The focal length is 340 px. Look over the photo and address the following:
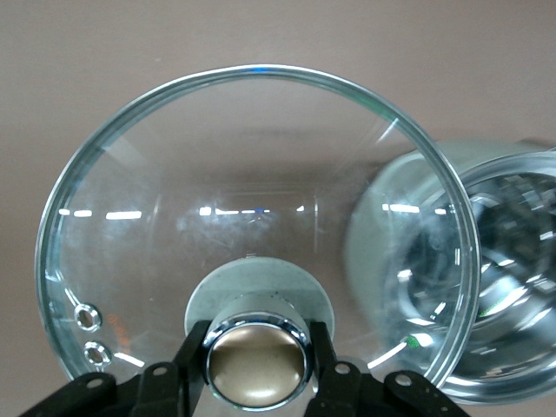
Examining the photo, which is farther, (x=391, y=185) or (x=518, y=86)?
(x=518, y=86)

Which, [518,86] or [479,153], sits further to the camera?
[518,86]

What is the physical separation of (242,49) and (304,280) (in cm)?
28.3

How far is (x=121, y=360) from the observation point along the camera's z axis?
0.648ft

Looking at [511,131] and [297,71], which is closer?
[297,71]

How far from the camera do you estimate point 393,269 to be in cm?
26.4

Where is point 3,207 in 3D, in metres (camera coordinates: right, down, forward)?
(-0.316, -0.006, 0.380)

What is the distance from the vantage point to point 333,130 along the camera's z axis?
358 mm

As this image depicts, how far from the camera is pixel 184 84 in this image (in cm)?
16.2

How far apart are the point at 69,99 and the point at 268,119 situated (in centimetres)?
21.1

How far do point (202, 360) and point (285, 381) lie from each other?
0.115ft

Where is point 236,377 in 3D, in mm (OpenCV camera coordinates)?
(-17, 64, 129)

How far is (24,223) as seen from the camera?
38.6 centimetres

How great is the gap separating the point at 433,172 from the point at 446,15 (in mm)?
264

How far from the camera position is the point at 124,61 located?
34.7cm

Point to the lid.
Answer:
(251, 218)

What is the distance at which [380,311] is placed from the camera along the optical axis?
27.5cm

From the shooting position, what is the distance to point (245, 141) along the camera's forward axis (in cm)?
35.5
